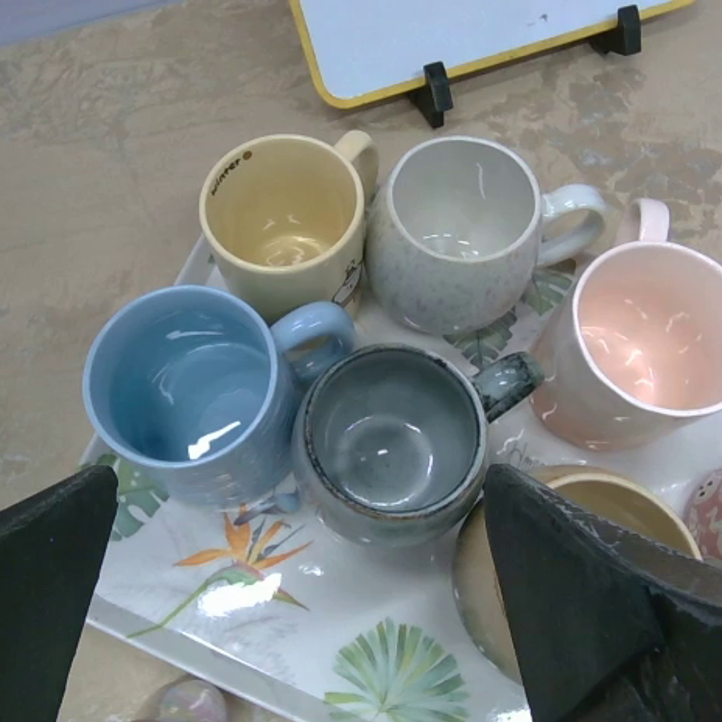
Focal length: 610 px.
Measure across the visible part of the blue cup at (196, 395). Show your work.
Physical size ≈ 9.0 cm
Edge pixels: (154, 478), (244, 304)
Apparent size = √((244 − 154)² + (478 − 304)²) = 196 px
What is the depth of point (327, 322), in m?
0.294
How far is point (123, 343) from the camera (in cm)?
29.7
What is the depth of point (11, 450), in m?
0.360
